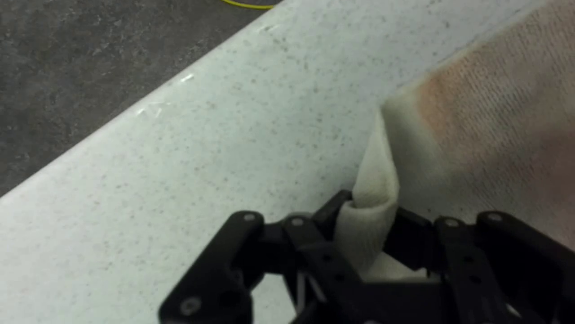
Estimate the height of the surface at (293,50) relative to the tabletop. It's 0.0 cm up.
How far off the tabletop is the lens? It's 17.4 cm up.
